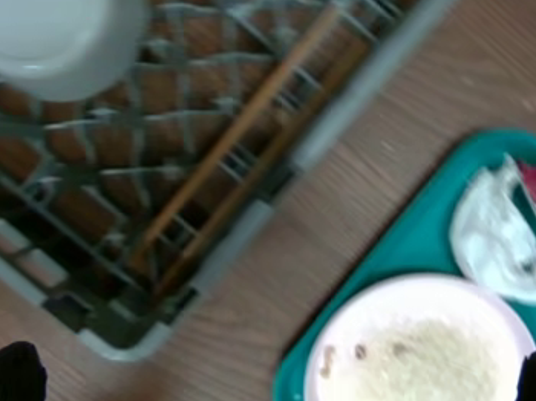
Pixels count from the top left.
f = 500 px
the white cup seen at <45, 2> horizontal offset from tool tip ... 136 mm left
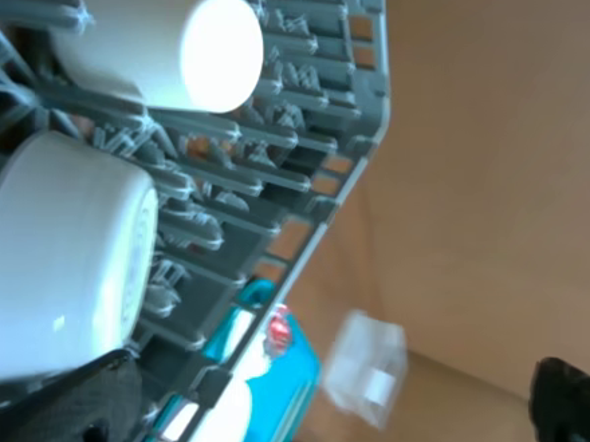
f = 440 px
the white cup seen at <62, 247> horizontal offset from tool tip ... 114 mm left
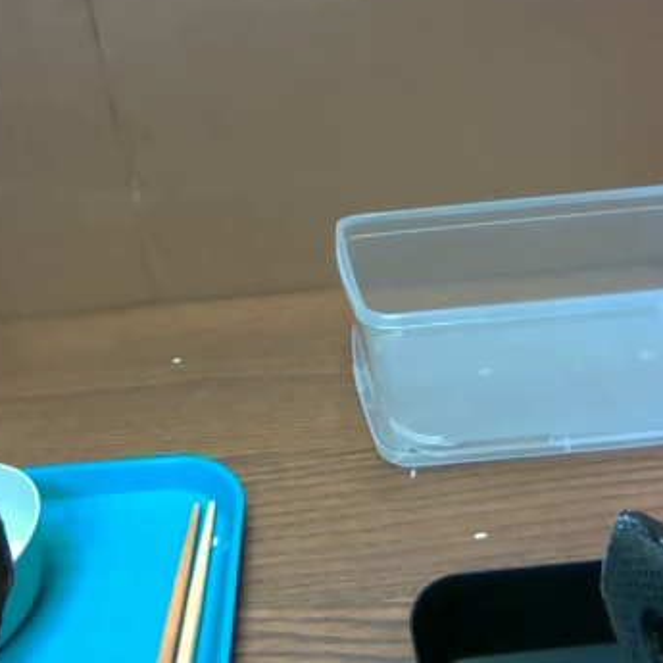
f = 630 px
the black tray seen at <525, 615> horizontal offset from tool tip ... 92 mm right
